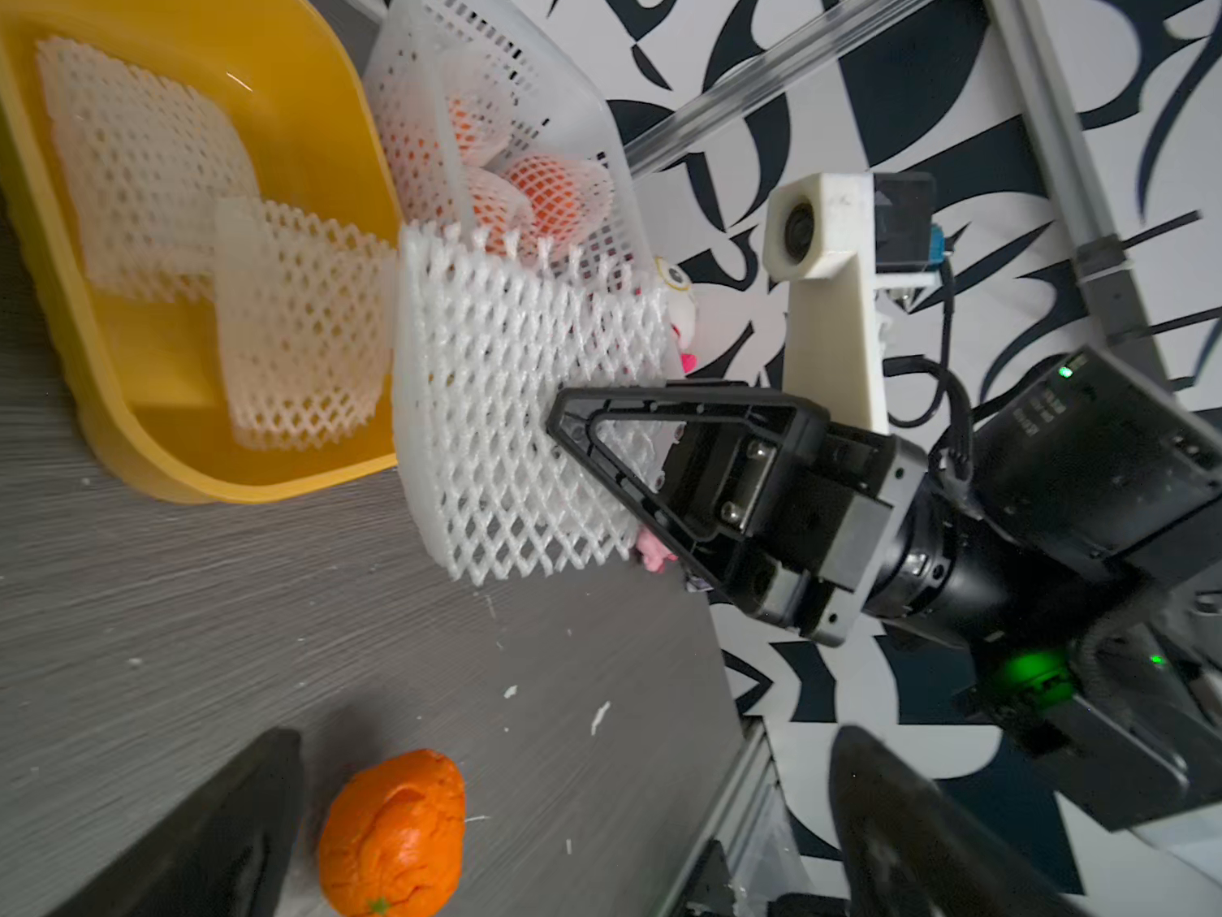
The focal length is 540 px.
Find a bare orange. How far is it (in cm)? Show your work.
Position in the image: (393, 838)
Endpoints: (317, 841), (463, 841)
Size in the image = 463 - 317 = 146 px
True size ≈ 6.3 cm
Distance = focal length · true size / size in the image = 540 · 6.3 / 146 = 23.3 cm
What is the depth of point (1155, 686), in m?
0.187
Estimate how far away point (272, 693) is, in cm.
25.7
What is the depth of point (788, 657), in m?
0.699
